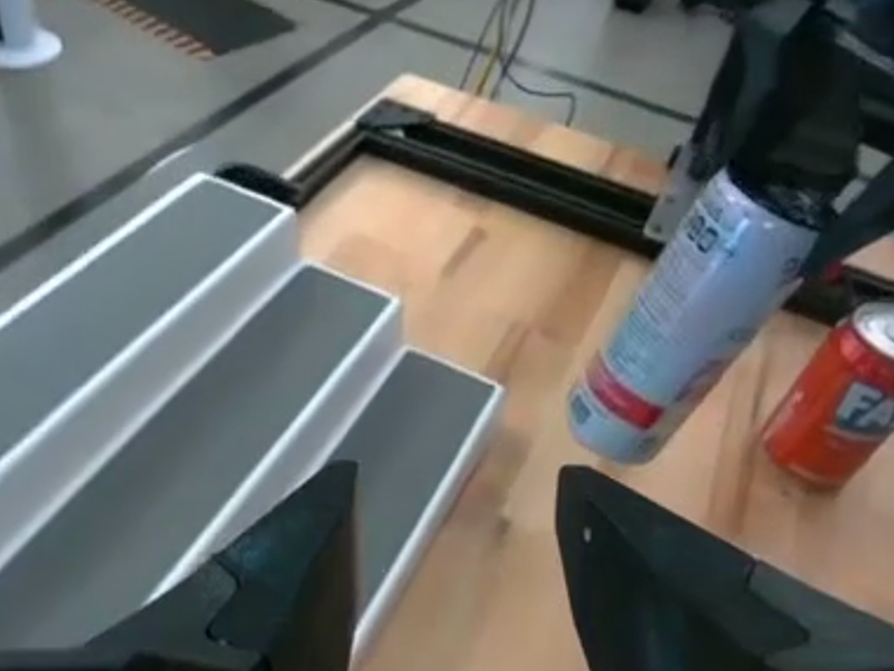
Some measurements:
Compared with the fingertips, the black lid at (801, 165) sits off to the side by 16 cm right.
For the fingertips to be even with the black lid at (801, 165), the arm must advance 24 cm.
